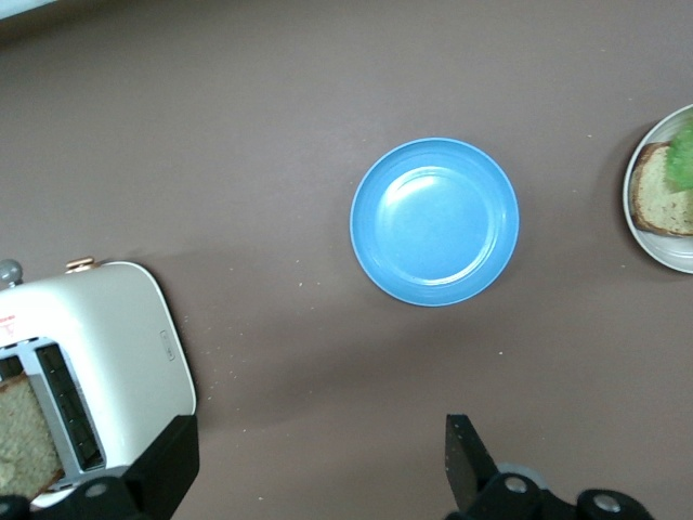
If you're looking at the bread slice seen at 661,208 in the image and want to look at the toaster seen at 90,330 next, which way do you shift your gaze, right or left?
left
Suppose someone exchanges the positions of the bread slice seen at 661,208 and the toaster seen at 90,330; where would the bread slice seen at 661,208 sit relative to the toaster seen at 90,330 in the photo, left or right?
left
